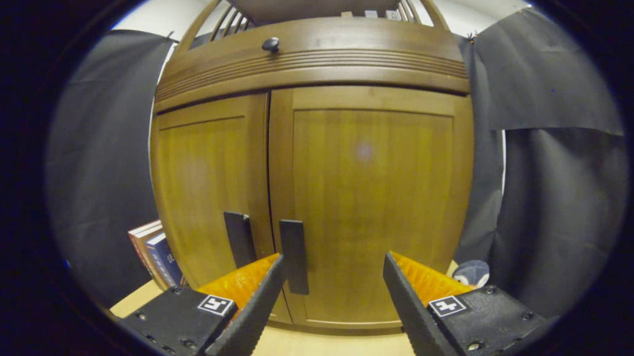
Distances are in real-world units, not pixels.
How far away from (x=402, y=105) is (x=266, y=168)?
7.81 inches

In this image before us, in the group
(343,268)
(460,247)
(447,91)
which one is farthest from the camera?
(460,247)

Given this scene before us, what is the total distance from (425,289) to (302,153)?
8.23 inches

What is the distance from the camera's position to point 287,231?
0.803 feet

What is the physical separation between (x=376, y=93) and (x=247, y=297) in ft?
0.836

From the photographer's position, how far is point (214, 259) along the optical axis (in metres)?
0.309

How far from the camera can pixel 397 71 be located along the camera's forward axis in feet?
0.649

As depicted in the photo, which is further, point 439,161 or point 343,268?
point 343,268

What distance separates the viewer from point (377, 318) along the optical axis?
0.921 feet

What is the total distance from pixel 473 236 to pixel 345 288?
0.838 metres

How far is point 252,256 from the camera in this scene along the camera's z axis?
0.871 ft

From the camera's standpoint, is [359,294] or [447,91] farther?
[359,294]

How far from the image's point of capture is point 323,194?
0.246 meters

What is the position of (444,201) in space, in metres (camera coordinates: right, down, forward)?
(0.167, 0.035, 0.217)

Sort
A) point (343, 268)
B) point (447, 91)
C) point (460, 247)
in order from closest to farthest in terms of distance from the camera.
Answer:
point (447, 91)
point (343, 268)
point (460, 247)

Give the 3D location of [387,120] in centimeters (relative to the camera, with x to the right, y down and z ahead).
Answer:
(8.4, -7.9, 21.3)

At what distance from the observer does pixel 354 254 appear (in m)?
0.255

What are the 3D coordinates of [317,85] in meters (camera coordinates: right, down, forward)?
(-0.002, -0.135, 0.225)

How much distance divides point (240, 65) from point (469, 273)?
2.113ft

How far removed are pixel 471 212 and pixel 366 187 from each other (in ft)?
2.668

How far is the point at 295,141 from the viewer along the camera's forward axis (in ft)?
0.789

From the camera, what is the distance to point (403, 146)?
0.708 ft
